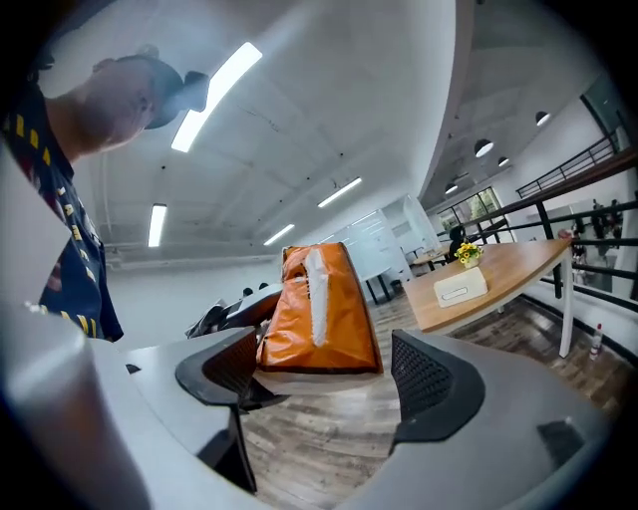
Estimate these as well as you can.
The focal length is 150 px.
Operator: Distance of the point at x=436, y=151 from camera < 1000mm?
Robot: No.
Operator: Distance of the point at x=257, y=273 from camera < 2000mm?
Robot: No.
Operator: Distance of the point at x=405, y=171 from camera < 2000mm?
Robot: No.
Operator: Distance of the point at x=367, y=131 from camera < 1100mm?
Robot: No.
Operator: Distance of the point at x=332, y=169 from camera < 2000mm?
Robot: No.
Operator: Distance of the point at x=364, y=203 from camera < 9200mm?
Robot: Yes.
